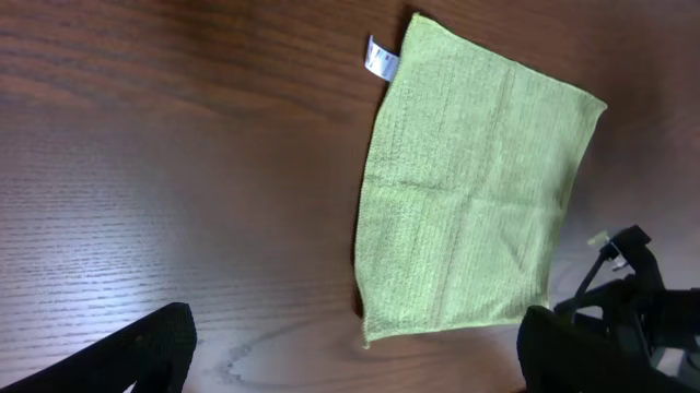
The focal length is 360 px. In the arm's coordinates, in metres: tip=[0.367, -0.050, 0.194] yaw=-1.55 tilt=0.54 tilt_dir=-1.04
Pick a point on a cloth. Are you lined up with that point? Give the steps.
Cloth: at (485, 126)
Going straight down, the gripper lands at: (227, 191)
Offset right in the picture ≈ 0.265 m
Offset up in the picture ≈ 0.052 m
Picture right, in the arm's axes = (cos(yaw), sin(yaw)) = (cos(-1.55), sin(-1.55)) = (0.021, -1.000)
Picture up, in the arm's axes = (-sin(yaw), cos(yaw)) = (1.000, 0.021)
Move = offset right × picture right + offset up × picture up = 0.265 × (0.021, -1.000) + 0.052 × (1.000, 0.021) = (0.058, -0.264) m
Goal = tip + move = (0.367, -0.050) + (0.058, -0.264) = (0.425, -0.314) m
Distance to move = √(0.058² + (-0.264)²) = 0.270 m
Lined up (within 0.02 m)? 0.270 ≥ 0.02, so no
